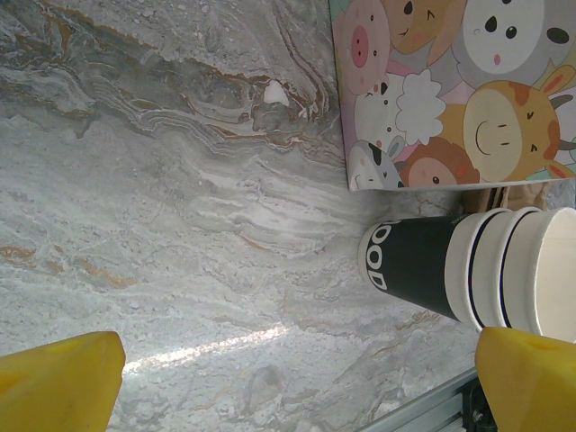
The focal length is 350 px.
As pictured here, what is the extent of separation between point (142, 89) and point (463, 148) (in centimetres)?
19.2

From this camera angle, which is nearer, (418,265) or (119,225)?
(119,225)

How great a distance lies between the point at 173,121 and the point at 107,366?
17.0cm

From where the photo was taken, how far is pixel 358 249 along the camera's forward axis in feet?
1.026

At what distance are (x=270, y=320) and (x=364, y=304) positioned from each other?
0.097 metres

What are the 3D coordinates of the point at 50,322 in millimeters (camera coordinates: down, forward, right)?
(58, 190, -131)

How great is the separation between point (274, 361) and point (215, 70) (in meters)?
0.215

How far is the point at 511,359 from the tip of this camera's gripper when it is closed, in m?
0.050

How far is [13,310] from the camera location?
0.181 meters

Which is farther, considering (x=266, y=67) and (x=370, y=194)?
(x=370, y=194)

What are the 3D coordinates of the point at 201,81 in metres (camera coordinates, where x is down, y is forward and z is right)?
(-0.089, 0.232, -0.060)

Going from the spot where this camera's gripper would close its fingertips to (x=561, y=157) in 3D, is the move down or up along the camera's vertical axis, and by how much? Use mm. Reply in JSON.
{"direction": "up", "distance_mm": 62}

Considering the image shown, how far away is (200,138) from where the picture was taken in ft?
0.764

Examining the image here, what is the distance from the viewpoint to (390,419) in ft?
1.131

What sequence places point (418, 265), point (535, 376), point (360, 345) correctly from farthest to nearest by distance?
point (360, 345), point (418, 265), point (535, 376)

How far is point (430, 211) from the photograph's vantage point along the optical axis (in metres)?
0.371

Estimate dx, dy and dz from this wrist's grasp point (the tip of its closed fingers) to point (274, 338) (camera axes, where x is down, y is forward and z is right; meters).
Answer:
(0.058, 0.175, -0.015)

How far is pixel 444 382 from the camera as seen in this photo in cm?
39.4

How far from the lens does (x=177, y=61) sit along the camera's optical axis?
0.223 meters

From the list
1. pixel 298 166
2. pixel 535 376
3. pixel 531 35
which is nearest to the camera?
pixel 535 376

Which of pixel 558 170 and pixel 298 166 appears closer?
pixel 558 170

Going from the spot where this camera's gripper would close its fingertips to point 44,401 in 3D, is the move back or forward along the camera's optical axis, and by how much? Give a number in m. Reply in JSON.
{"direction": "back", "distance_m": 0.026}

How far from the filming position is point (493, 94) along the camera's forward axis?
0.178m

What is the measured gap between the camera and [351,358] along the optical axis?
31.4 cm

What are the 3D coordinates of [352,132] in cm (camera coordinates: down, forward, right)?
(-6.7, 28.2, 4.8)

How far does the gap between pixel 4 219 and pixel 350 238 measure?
23.7cm

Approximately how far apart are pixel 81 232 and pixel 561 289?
0.298 meters
